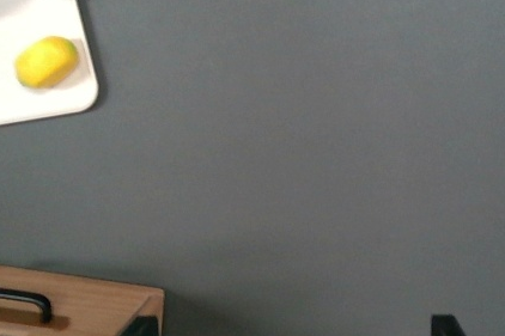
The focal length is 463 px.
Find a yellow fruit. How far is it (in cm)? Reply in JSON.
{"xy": [46, 61], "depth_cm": 55.8}
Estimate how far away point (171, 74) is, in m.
0.604
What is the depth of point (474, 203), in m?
0.650
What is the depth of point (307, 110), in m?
0.618
